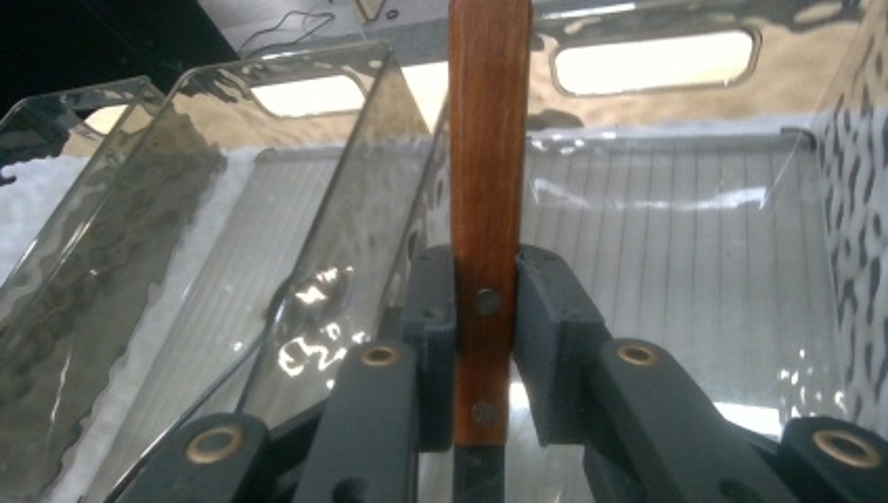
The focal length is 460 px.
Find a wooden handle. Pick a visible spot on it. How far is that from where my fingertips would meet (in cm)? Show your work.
Where the fingertips would meet: pixel (479, 278), depth: about 11.2 cm
Wooden handle: pixel (489, 22), depth: about 7.6 cm
Ahead = object depth - fingertip depth = 7.6 - 11.2 = -3.6 cm
Right of the fingertips: about -0.1 cm
Down from the fingertips: about -4.5 cm
Straight-line distance = sqrt(ahead^2 + right^2 + down^2) = sqrt((-3.6)^2 + (-0.1)^2 + (-4.5)^2) = 5.8 cm
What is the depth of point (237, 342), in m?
0.265
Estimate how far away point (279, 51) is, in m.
1.663
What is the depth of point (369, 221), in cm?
21.9
